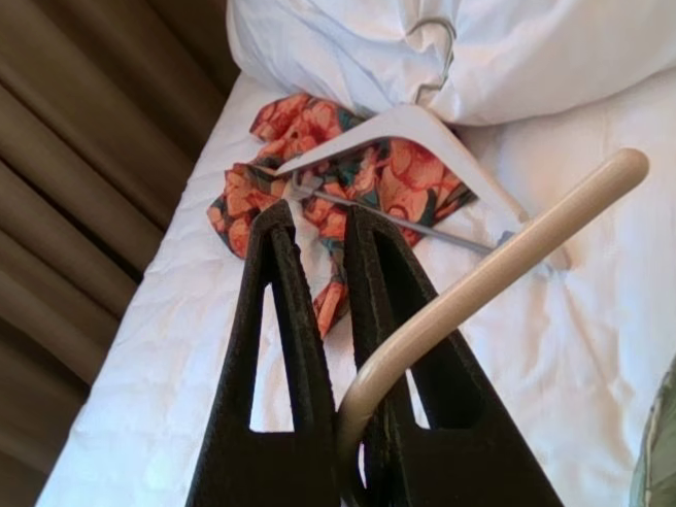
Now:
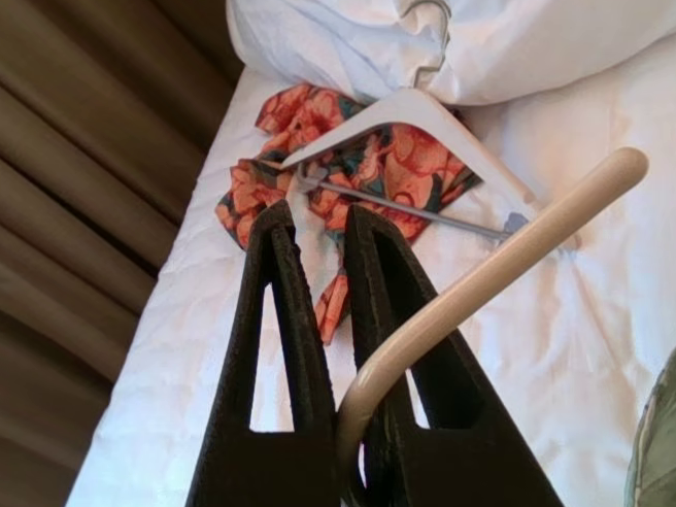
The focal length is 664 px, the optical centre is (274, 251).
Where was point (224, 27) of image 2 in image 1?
[222, 32]
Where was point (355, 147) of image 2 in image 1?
[351, 159]
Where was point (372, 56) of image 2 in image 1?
[375, 70]
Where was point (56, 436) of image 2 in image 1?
[23, 432]
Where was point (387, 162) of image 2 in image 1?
[384, 175]
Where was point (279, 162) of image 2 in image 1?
[274, 168]
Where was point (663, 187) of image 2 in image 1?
[652, 213]
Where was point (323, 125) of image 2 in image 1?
[320, 135]
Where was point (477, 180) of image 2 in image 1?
[472, 197]
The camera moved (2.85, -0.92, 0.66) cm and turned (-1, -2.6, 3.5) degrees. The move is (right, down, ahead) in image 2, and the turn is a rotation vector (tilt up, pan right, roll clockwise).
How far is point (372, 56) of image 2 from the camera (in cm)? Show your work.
In image 1: (375, 70)
Lens distortion: small
With the camera's turn undone = (375, 70) rotated by (1, 2.6, -3.5) degrees = (395, 49)
Parallax in x = 395 - 372 = 23 px
Pixels from centre = 395 - 274 = 121 px
Depth = (focal length × move right - pixels from centre × move ahead) / parallax = (664 × 2.85 - 121 × 0.66) / 23 = (1892.4 - 79.86) / 23 = 1812.54 / 23 = 78.8 cm
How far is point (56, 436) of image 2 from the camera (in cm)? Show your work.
In image 1: (23, 432)
Lens distortion: small
With the camera's turn undone = (23, 432) rotated by (1, 2.6, -3.5) degrees = (69, 431)
Parallax in x = 69 - 56 = 13 px
Pixels from centre = 69 - 274 = -205 px
Depth = (focal length × move right - pixels from centre × move ahead) / parallax = (664 × 2.85 - (-205) × 0.66) / 13 = (1892.4 - (-135.3)) / 13 = 2027.7 / 13 = 156.0 cm
